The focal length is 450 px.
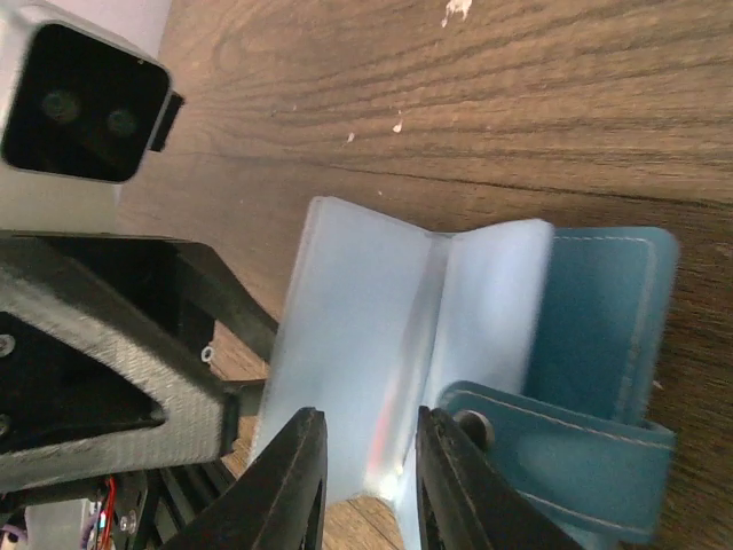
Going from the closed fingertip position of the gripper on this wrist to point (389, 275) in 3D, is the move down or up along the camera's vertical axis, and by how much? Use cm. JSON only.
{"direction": "up", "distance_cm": 3.4}

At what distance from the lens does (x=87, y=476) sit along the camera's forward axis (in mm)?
107

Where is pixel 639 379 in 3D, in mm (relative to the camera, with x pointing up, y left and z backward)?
(-21, -55, -89)

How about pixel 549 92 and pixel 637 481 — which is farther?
pixel 549 92

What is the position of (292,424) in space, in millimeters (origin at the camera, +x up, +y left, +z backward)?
(-28, 13, -84)

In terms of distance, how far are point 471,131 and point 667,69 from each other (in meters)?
0.065

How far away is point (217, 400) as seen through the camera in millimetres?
97

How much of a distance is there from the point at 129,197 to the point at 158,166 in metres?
0.092

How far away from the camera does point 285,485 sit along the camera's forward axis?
0.063 meters

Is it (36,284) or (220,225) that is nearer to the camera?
(36,284)

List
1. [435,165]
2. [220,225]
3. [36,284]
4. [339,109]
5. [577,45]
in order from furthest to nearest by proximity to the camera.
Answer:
1. [220,225]
2. [339,109]
3. [435,165]
4. [577,45]
5. [36,284]

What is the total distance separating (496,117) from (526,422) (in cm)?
11.6

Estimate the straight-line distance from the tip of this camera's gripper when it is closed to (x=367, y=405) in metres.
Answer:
0.046

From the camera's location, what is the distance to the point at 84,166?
135 mm

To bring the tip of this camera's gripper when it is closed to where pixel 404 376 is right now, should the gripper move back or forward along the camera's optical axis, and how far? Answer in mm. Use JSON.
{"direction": "forward", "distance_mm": 49}

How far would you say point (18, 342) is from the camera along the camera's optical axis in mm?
112

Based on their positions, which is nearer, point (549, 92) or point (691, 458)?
point (691, 458)

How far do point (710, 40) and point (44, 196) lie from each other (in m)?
0.192

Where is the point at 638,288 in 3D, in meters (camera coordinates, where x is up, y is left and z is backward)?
(-0.003, -0.056, -0.091)

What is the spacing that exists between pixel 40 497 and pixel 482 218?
0.383 meters

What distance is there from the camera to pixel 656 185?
121mm

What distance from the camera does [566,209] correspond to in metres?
0.139

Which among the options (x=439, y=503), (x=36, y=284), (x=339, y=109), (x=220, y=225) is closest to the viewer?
(x=439, y=503)

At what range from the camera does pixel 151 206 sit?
1.492 feet

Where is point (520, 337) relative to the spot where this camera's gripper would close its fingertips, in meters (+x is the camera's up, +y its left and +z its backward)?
(0.020, -0.035, -0.009)

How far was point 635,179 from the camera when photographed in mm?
125

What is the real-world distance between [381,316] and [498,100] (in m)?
0.094
